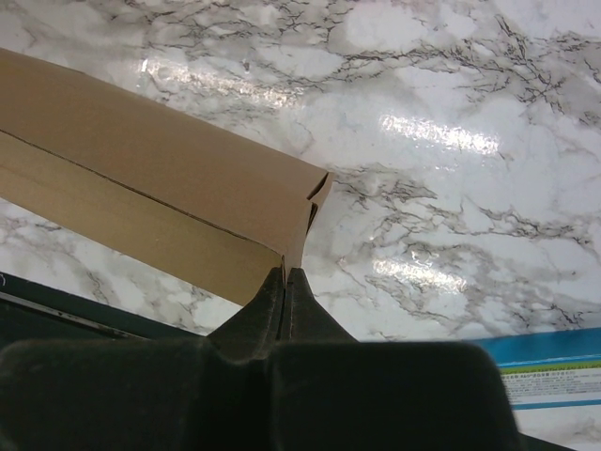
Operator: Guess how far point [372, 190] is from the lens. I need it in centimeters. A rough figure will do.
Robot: 34 cm.
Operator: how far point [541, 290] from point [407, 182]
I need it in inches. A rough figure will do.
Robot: 6 in.
